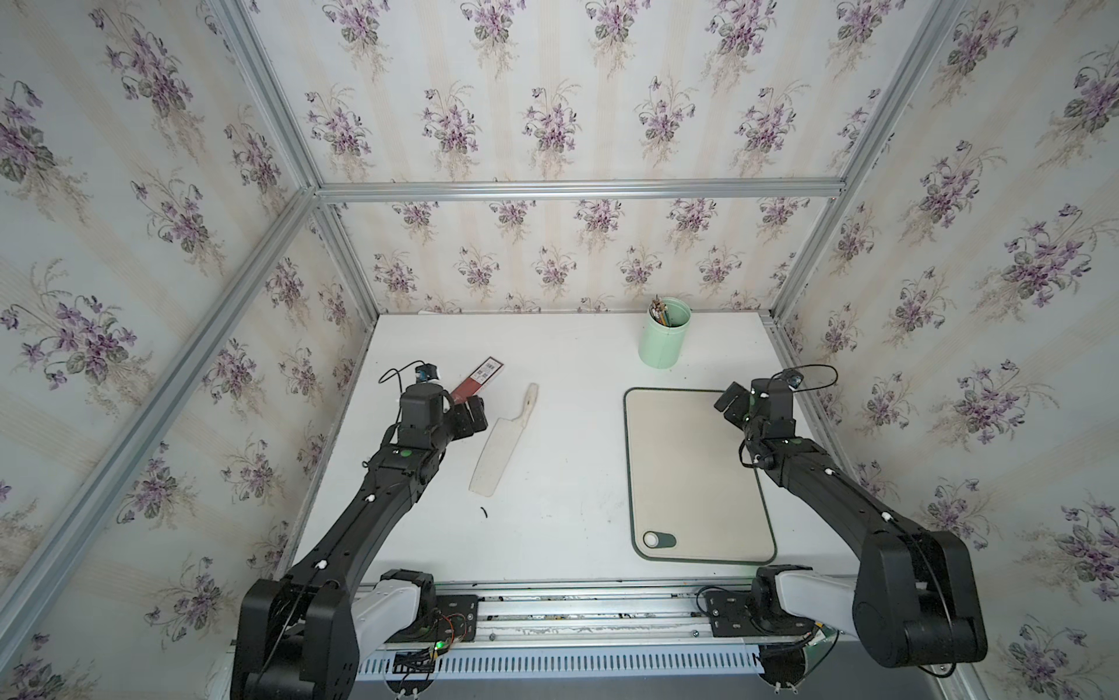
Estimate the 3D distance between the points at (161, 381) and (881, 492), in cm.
130.4
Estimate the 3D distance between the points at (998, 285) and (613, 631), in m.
0.85
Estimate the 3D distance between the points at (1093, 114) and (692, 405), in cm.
75.8
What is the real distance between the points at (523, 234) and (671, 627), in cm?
90.2
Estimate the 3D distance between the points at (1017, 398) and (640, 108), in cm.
81.8
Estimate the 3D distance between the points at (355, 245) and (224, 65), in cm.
43.1
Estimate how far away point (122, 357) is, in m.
0.56
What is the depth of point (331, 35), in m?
0.76
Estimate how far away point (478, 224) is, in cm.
107.0
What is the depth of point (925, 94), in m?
0.79
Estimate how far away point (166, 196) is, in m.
0.62
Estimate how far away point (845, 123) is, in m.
0.89
